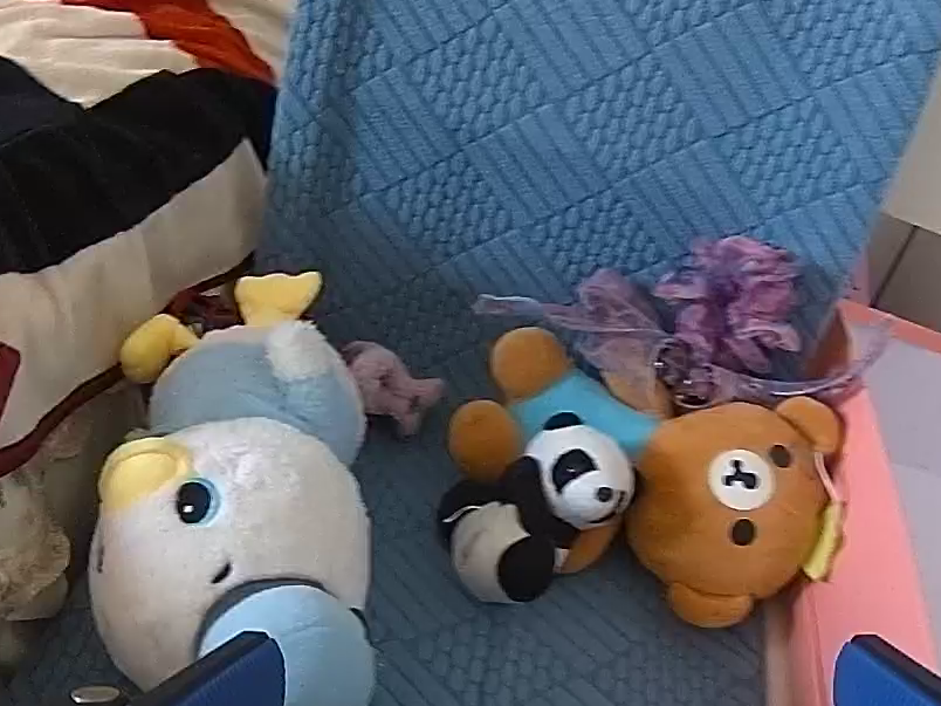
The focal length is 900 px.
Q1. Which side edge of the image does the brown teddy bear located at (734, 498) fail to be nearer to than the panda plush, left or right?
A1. left

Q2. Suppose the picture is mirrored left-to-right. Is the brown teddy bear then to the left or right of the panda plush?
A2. left

